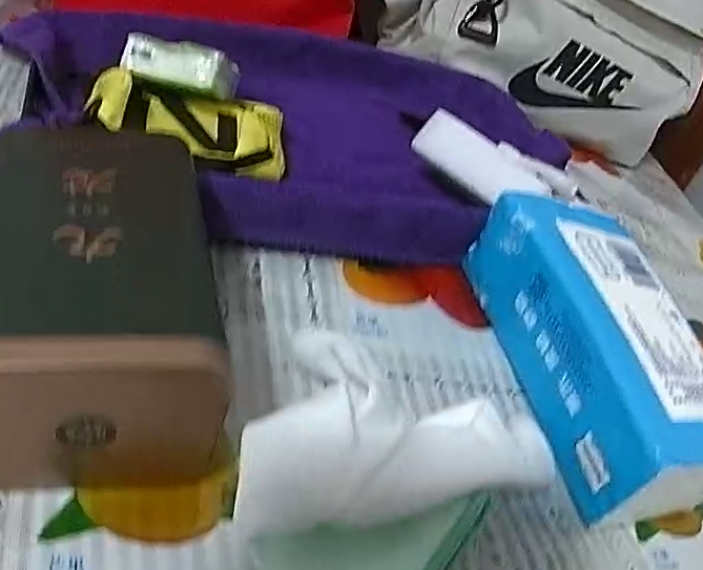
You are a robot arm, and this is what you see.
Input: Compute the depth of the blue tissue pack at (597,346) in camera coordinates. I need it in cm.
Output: about 25.2 cm
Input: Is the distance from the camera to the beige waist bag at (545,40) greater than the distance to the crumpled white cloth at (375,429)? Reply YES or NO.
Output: YES
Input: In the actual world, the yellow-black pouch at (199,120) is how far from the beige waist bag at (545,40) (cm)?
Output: about 31.9 cm
